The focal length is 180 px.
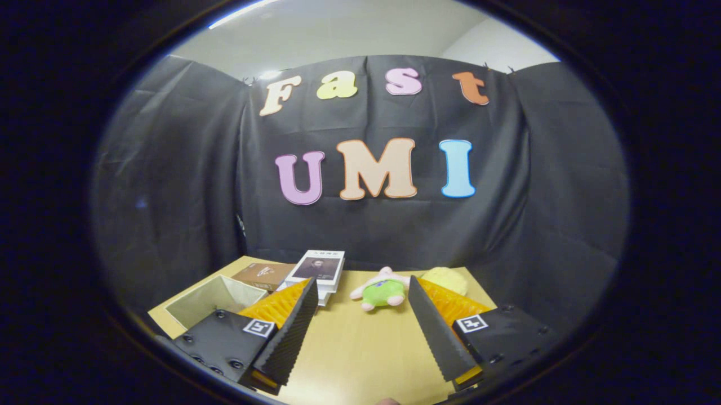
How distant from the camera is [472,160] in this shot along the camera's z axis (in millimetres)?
781

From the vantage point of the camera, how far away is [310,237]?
1002 mm

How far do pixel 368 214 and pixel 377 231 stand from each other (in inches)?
4.26

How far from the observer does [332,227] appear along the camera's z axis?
96.9cm

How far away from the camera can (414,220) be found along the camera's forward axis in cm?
87.7

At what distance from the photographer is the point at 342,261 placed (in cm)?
67.5

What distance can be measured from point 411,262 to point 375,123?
2.751 feet

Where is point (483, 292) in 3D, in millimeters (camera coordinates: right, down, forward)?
(419, 340, 495)

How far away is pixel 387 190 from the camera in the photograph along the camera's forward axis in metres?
0.883

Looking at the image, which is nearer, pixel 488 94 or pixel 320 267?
pixel 320 267

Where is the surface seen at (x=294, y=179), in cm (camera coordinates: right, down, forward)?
(-39.3, -19.1, 96.5)

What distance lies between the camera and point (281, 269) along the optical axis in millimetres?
647

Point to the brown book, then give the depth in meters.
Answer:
(262, 275), 0.601 meters

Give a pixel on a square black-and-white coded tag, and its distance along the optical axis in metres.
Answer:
(258,327), 0.060 metres

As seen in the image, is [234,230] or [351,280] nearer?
[351,280]

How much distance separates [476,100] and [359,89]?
679 millimetres

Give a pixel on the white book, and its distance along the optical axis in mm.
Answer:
(316, 268), 605 mm

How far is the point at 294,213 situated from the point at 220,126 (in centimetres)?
83.0

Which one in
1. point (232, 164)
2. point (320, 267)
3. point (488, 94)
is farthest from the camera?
point (232, 164)

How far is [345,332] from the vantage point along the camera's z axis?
1.328ft
